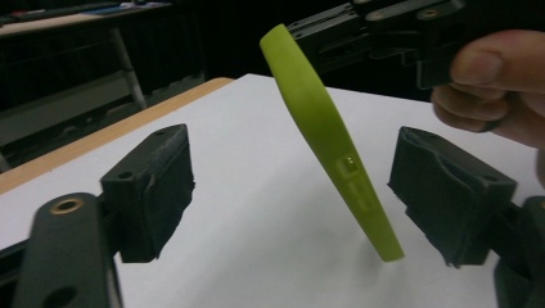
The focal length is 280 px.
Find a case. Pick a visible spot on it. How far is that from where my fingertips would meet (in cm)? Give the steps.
Where the fingertips would meet: at (297, 159), depth ≈ 11.2 cm
Case: at (320, 127), depth ≈ 11.0 cm
Ahead = object depth - fingertip depth = 11.0 - 11.2 = -0.2 cm
Right of the fingertips ≈ 0.9 cm
Down from the fingertips ≈ -1.3 cm
Total distance = sqrt(ahead^2 + right^2 + down^2) = sqrt((-0.2)^2 + 0.9^2 + (-1.3)^2) = 1.6 cm
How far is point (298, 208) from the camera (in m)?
0.27
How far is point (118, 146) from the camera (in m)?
0.39
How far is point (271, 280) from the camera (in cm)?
21.1
